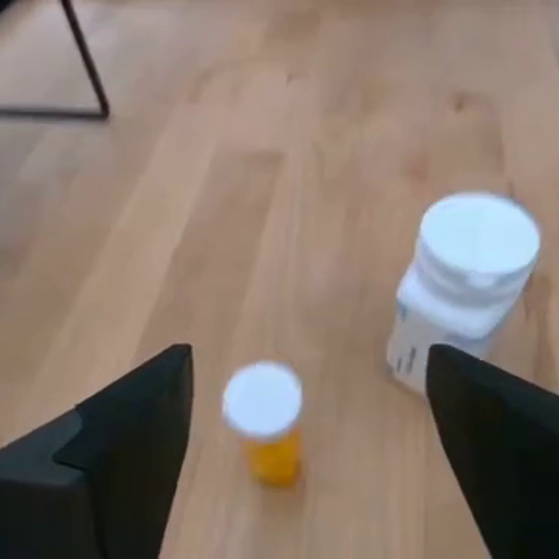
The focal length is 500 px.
**Supposing the image were spun a quarter turn twice, would the small orange bottle at (264, 420) lie to the left or right of the white Melatonin bottle at (461, 291)?**
right

**One person says the white Melatonin bottle at (461, 291) is left of the small orange bottle at (264, 420) in the camera view; another says right. Which word did the correct person use: left or right?**
right

